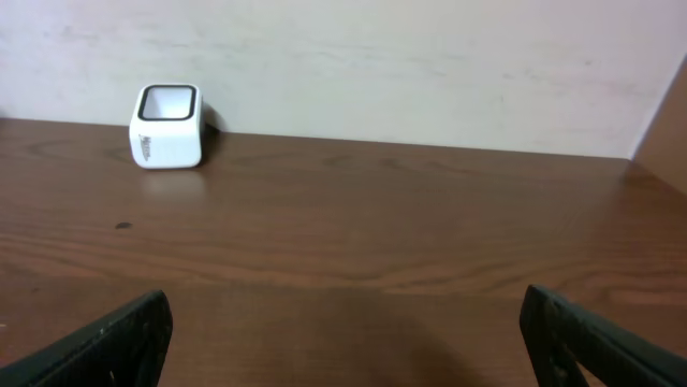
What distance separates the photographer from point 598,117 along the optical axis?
0.587 meters

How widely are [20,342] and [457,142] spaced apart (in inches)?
23.56

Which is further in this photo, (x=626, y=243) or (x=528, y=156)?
(x=528, y=156)

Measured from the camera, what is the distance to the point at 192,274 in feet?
1.052

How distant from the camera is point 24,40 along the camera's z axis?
520mm

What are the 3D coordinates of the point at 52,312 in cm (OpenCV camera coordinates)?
(-23.1, 9.6, 27.6)

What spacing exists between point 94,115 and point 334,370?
583 mm

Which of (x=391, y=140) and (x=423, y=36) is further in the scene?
(x=391, y=140)

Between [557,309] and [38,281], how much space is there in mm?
388

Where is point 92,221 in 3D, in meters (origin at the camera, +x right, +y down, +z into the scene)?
(-0.268, 0.032, 0.373)

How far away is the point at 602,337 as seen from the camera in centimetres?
6.6

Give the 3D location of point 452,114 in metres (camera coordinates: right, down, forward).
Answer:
(0.187, -0.130, 0.581)

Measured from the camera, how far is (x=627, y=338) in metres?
0.064

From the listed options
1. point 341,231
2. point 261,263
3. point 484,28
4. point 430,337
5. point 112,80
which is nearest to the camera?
point 430,337

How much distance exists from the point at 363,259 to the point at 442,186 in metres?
0.202

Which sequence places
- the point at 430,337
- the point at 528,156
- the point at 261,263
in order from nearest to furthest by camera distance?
the point at 430,337, the point at 261,263, the point at 528,156

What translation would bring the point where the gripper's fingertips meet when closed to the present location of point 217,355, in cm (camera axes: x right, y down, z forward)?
(-9.1, 8.6, 16.1)

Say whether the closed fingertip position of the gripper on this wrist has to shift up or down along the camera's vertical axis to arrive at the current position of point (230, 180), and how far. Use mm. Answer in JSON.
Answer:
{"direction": "up", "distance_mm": 51}

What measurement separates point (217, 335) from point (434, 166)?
0.400 m

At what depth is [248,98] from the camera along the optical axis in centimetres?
56.4

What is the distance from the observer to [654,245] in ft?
1.355

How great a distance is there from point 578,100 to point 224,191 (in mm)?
575

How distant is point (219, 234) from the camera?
1.217 feet

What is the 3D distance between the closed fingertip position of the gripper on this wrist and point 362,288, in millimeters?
234

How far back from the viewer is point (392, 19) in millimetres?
506

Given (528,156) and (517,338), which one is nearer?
(517,338)

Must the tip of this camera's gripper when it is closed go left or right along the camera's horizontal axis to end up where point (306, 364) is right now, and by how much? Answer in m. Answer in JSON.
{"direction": "left", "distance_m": 0.025}
